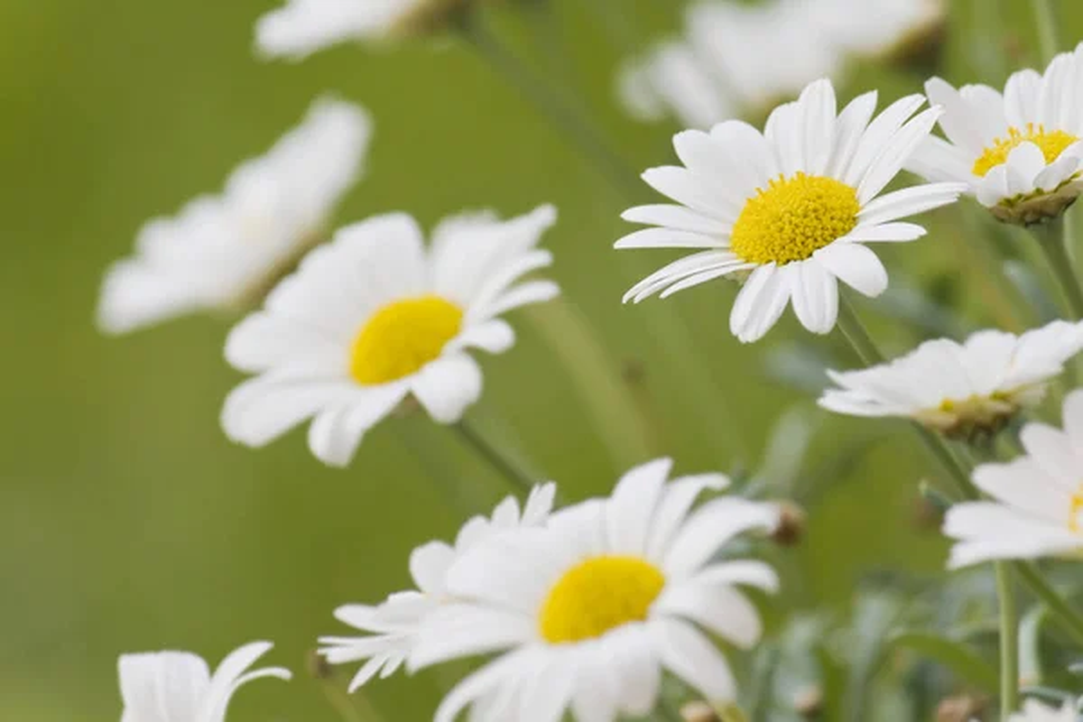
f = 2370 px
What is the true 3D distance from the daisy flower at (789, 206) to the green stem at (923, 432)? A rough figure will do. Say it as you would aloud.
Answer: Three centimetres
What is the true 3D distance from the yellow flower center at (600, 598) to pixel (753, 316)? A rough figure will do. Say it as you would aloud.
Answer: Four centimetres
Compute the norm of the vector from the yellow pollen disc at (795, 219) to pixel (874, 188). A rough figure will do. Say it as you would aloud.
Answer: One centimetre
How much distance separates the camera from the green stem at (923, 432)? A rough figure will do. Say it as you would aloud.
Answer: Twenty-six centimetres
What's the distance from my viewpoint to the daisy flower at (789, 206)? A rough figure will do. Say it as you would aloud.
Answer: Twenty-six centimetres
Depth of the yellow flower center at (600, 598) from the viewer? A rough figure will do. Say it as you would aloud.
Answer: Twenty-three centimetres
